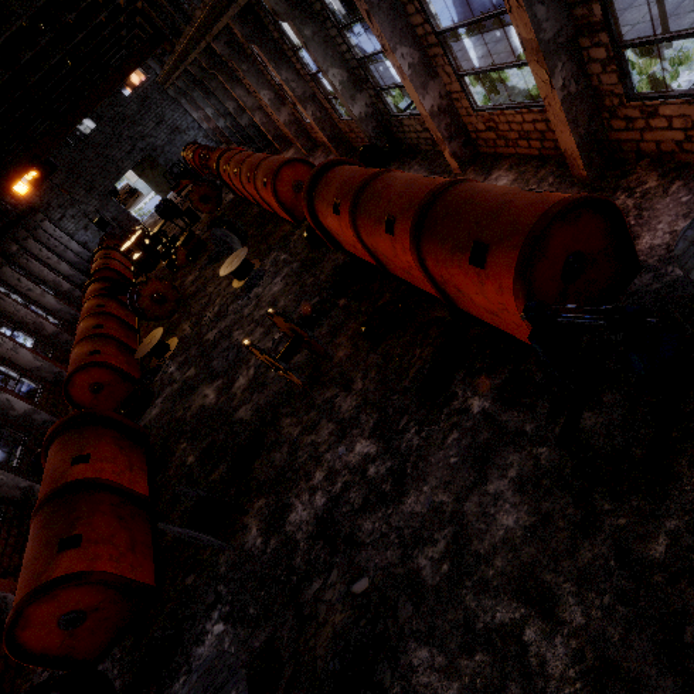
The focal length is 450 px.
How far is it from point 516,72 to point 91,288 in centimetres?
2410

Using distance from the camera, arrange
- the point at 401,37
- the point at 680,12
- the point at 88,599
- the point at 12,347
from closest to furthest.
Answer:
the point at 88,599
the point at 401,37
the point at 680,12
the point at 12,347

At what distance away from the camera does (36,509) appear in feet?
37.4

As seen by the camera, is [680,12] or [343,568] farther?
[680,12]

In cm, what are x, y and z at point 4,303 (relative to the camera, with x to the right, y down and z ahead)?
(-1802, -233, 2563)

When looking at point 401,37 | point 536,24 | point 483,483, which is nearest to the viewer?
point 483,483

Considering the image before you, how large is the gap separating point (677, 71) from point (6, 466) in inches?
877

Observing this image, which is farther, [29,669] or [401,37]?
[29,669]

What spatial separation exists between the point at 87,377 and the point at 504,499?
16.5 metres

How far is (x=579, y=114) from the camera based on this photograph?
827 centimetres

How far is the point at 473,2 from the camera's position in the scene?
2443cm

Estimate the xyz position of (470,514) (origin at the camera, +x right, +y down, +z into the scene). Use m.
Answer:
(1.87, 2.50, 6.66)

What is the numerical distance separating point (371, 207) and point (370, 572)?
7.49m

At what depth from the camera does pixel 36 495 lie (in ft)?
53.4

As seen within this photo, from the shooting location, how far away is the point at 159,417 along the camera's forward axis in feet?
52.0

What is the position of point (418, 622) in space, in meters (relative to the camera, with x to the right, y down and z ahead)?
(1.01, 3.80, 6.25)

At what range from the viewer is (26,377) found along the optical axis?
886 inches

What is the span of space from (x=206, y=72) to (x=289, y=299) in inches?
856

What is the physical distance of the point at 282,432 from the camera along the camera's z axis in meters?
10.8

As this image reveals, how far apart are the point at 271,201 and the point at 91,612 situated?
15.0 m

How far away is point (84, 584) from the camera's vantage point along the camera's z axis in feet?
30.6

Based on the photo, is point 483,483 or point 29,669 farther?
point 29,669

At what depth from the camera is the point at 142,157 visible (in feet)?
148
